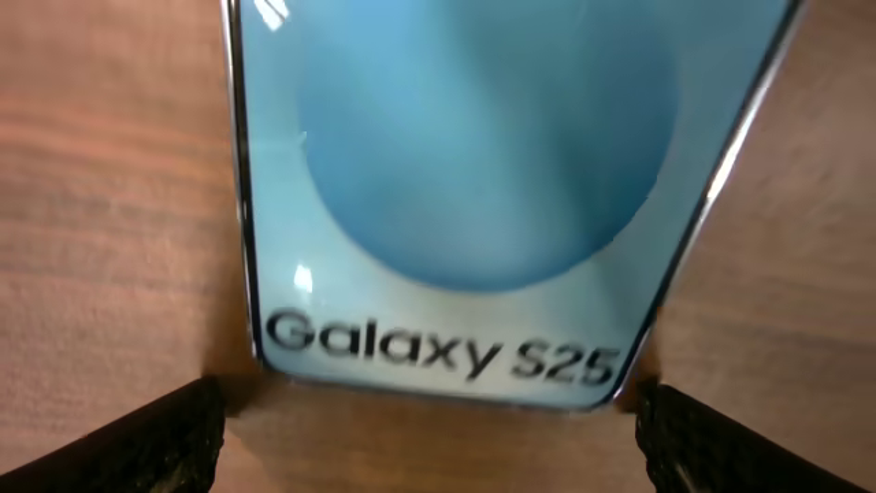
1. Next target the phone at (464, 178): what gripper-frame move gets the fingertips there? Write numbers in words.
right: one centimetre, then up: five centimetres, then back: zero centimetres
